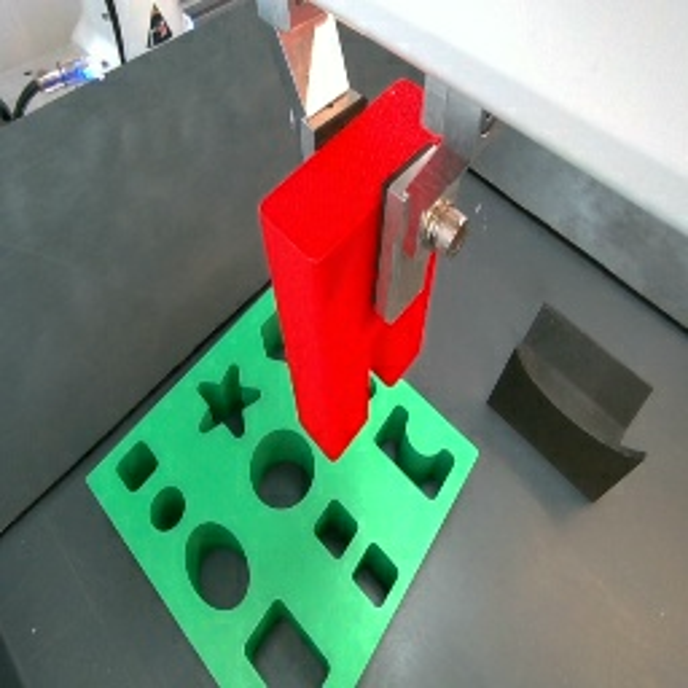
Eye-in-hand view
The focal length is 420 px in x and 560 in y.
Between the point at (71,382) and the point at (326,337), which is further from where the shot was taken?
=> point at (71,382)
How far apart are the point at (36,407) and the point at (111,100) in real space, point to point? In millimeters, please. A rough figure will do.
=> 210
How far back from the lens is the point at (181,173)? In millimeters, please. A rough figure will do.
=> 416
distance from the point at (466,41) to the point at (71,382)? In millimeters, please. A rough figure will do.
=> 397
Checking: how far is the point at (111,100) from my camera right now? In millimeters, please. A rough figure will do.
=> 368
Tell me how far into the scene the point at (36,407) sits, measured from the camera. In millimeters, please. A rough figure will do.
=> 353
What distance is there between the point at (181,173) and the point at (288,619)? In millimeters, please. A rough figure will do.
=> 324
